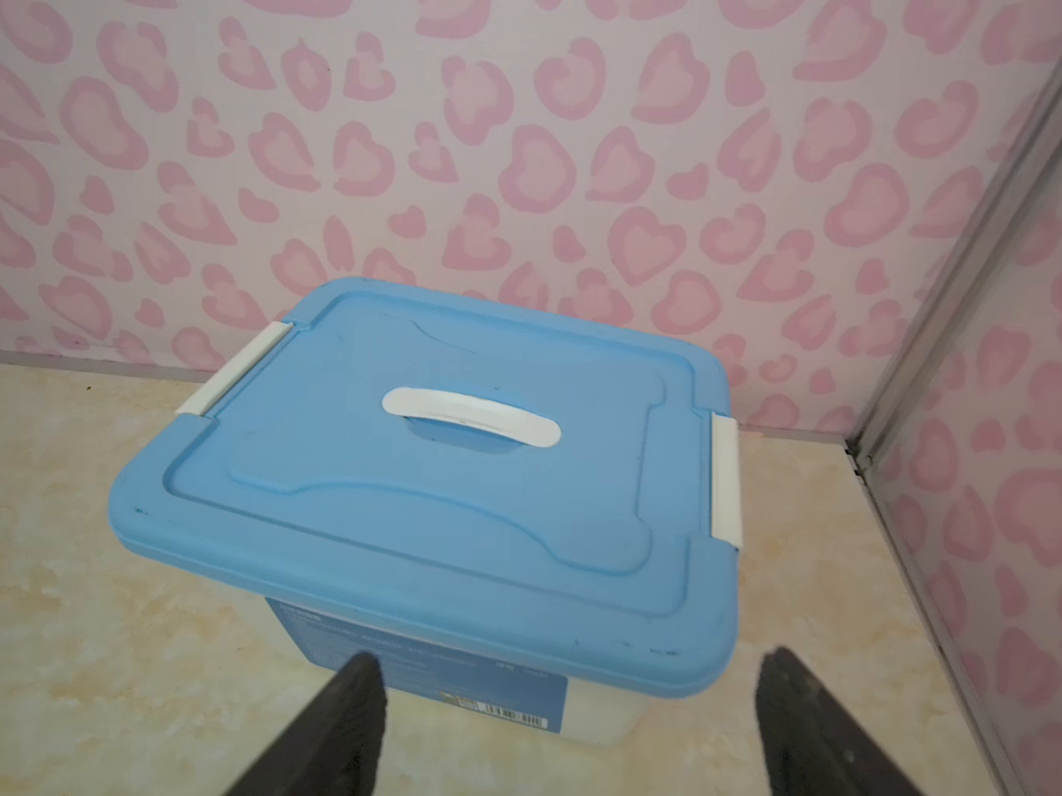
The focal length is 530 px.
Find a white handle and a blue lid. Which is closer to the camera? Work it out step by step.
White handle: pixel (502, 419), depth ≈ 32.9 cm
Blue lid: pixel (538, 552), depth ≈ 26.6 cm
Depths: 26.6 < 32.9
Answer: blue lid
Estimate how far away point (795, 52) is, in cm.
40.9
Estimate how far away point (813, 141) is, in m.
0.446
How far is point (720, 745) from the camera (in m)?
0.372
